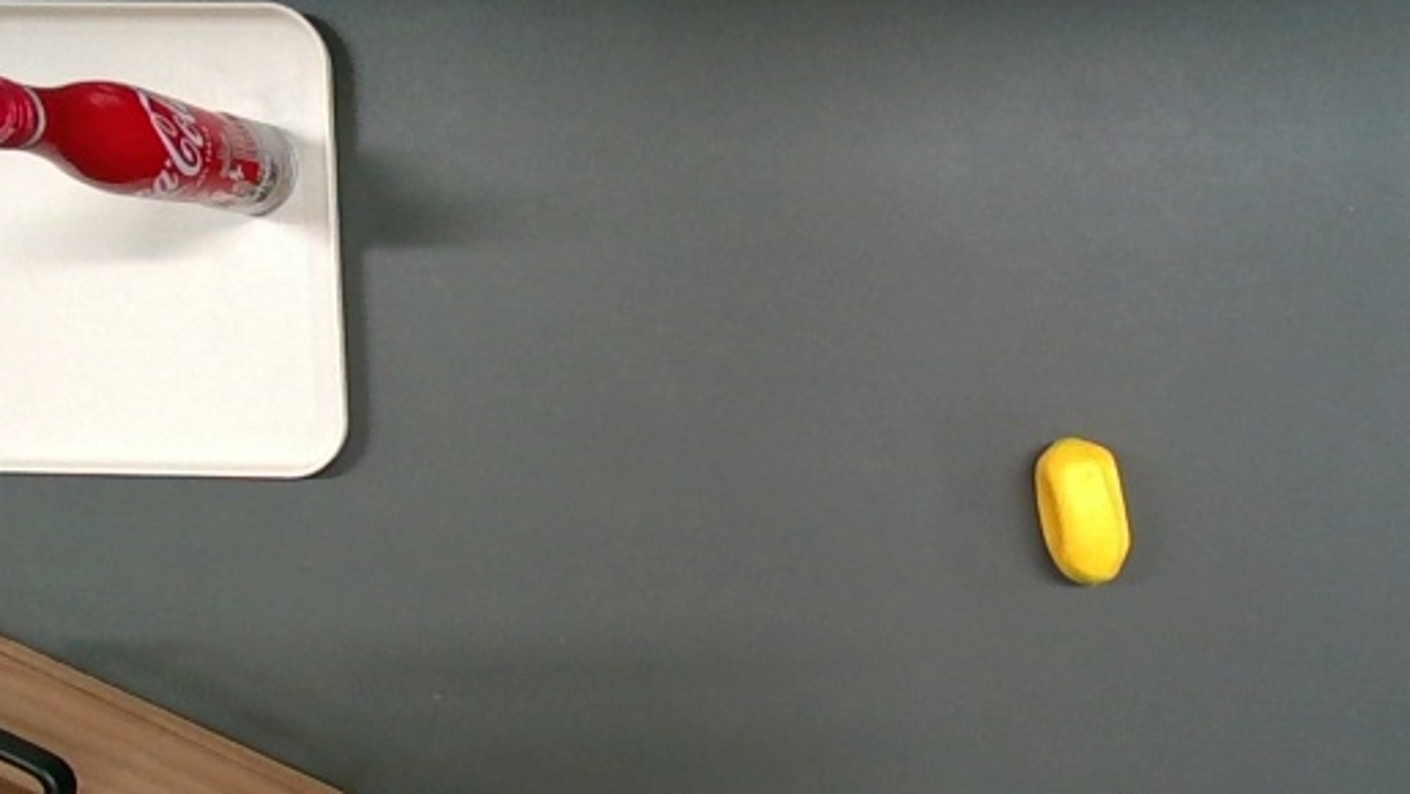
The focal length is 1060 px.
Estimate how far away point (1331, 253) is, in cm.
59.1
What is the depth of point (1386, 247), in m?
0.590
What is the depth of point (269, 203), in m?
0.592
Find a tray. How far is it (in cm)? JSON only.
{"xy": [138, 335], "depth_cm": 61.4}
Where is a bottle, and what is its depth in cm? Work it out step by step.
Pixel: (127, 141)
Edges: (108, 191), (134, 90)
Size in the image = sqrt((134 - 108)^2 + (191 - 90)^2) = 104 px
Physical size: about 4.8 cm
Distance = focal length * physical size / size in the image = 1060 * 4.8 / 104 = 48.9 cm
